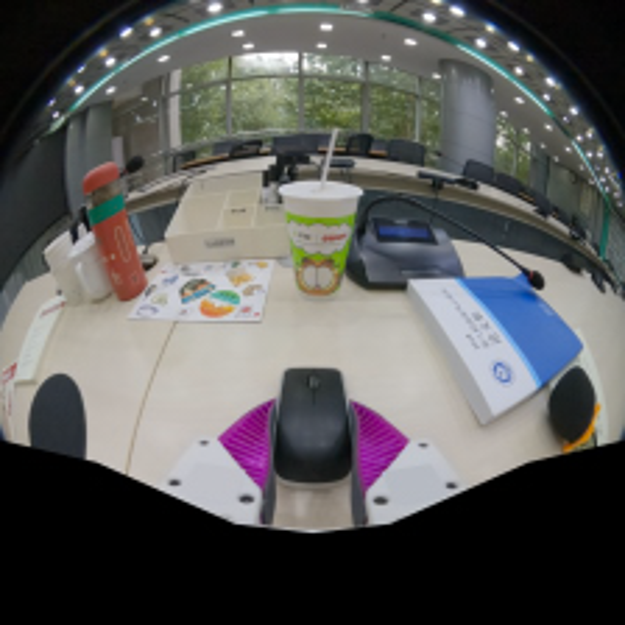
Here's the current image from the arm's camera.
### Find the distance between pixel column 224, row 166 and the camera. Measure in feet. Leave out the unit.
5.2

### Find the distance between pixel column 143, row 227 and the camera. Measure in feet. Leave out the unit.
5.5

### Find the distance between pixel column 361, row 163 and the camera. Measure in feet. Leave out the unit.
4.8

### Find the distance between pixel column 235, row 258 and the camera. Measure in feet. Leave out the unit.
1.3

